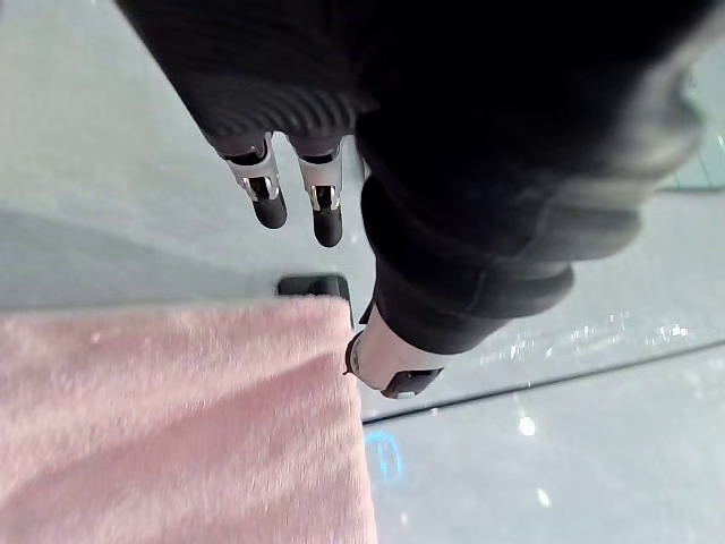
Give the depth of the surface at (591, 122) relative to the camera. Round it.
The camera is 0.04m from the surface at (591, 122).

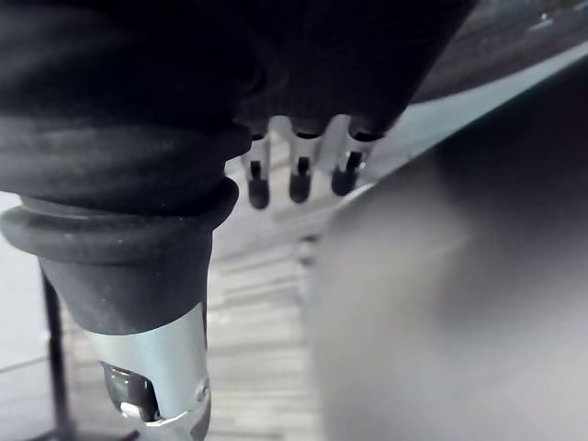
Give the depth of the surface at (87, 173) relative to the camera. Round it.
The camera is 0.04m from the surface at (87, 173).

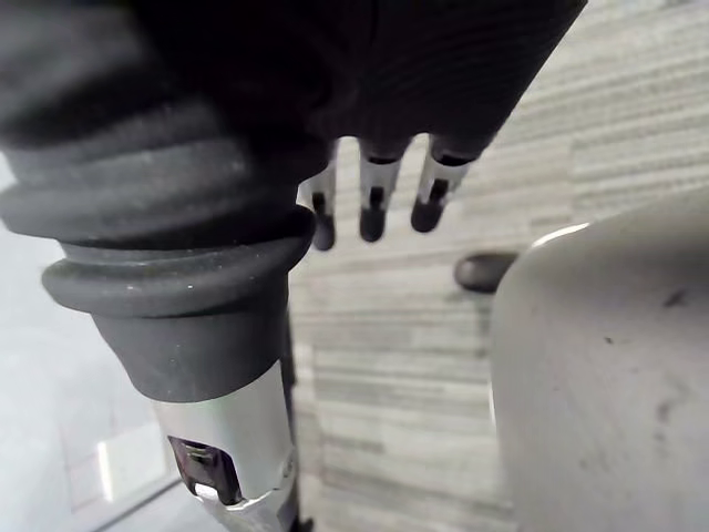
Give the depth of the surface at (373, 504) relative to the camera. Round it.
The camera is 0.70m from the surface at (373, 504).

